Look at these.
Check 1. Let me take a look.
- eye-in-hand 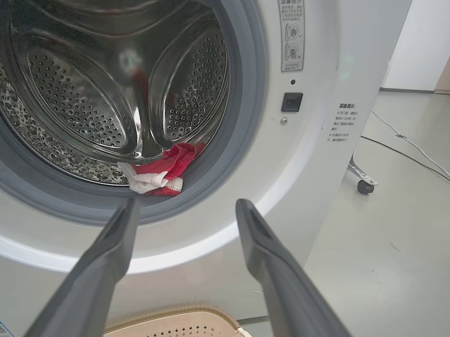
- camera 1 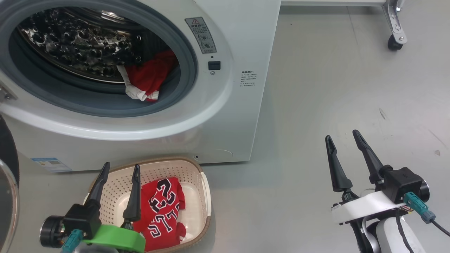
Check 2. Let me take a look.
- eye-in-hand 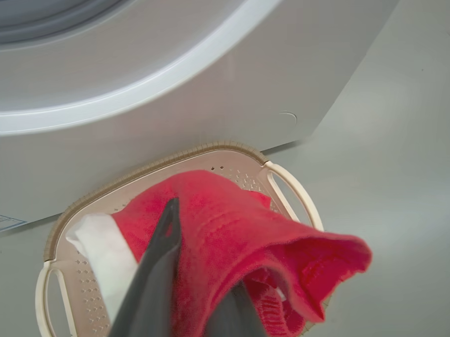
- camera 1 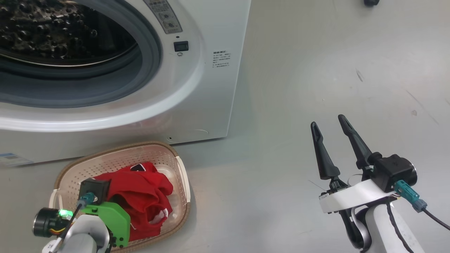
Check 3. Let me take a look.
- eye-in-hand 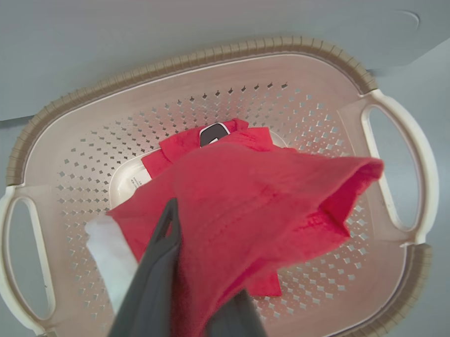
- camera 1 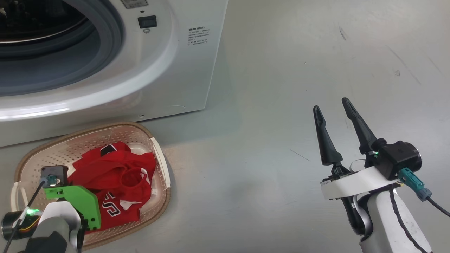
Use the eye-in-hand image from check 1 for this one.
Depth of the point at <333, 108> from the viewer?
27.8 centimetres

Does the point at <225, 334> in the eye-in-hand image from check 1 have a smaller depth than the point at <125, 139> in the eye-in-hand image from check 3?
no

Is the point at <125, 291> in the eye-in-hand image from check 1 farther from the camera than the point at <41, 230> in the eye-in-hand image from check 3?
yes

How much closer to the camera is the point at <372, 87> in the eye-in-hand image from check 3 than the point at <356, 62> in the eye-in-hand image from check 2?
7.7 centimetres

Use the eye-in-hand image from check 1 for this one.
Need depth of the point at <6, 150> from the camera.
24.7 centimetres

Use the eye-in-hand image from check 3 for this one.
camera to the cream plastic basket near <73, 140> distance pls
18.9 centimetres

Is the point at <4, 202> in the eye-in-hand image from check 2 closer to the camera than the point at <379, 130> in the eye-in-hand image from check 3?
yes

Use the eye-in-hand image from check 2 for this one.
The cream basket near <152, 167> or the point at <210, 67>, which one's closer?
the point at <210, 67>

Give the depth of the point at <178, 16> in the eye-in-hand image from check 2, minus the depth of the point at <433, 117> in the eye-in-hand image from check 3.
-21.2 centimetres

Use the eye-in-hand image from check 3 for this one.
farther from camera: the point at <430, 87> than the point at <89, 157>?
yes

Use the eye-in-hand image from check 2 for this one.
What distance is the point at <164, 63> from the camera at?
20.1 centimetres

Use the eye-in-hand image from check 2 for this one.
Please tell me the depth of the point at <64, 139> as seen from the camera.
21.8 centimetres

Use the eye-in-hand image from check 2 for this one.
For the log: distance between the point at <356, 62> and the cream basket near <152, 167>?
24.0 centimetres

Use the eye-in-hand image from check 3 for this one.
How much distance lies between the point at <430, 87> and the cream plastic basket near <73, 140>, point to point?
48.0 centimetres

